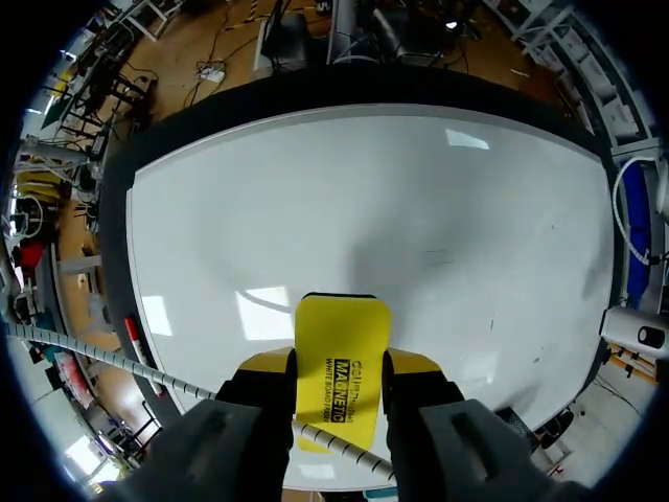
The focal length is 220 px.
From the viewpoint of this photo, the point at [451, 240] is 0.189 m away.
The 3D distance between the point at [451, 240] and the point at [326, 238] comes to 0.117 m.
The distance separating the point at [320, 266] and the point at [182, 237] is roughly 0.158 m.
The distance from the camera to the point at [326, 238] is 0.193 m.
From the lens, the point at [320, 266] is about 0.195 m away.
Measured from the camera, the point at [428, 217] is 0.188 m away.
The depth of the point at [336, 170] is 0.188 m.
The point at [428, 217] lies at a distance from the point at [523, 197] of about 0.135 m.
